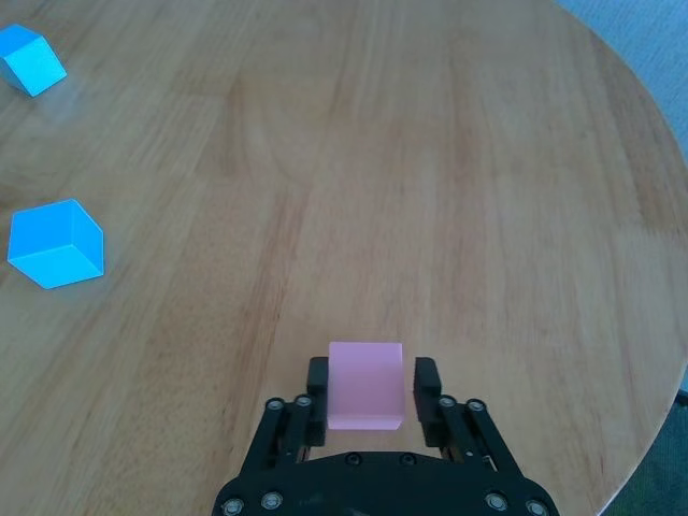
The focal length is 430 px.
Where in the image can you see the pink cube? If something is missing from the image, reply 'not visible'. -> (x=366, y=383)
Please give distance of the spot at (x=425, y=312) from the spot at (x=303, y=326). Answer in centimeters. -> 6.2 cm.
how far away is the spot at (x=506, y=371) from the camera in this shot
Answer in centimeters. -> 20.1 cm.
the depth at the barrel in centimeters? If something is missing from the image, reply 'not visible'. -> not visible
